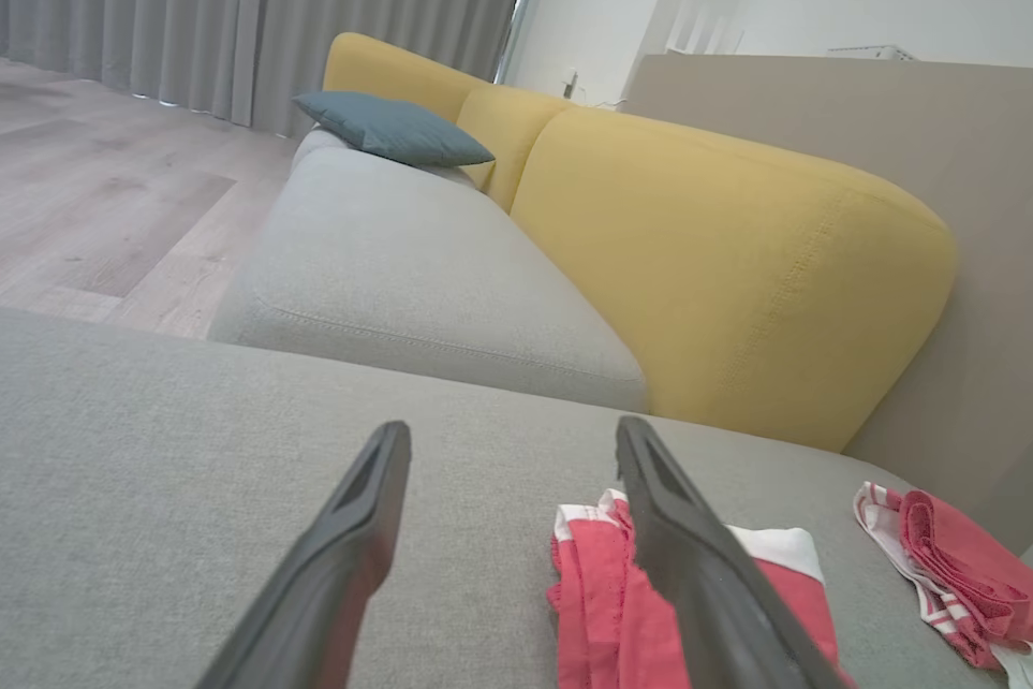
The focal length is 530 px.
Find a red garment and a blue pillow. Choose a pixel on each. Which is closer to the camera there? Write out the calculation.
Red garment: pixel (982, 592), depth: about 35.4 cm
Blue pillow: pixel (393, 128), depth: about 153.3 cm
Depths: 35.4 < 153.3
Closer: red garment
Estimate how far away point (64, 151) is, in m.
1.73
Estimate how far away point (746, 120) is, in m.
1.19
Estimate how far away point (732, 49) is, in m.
1.69
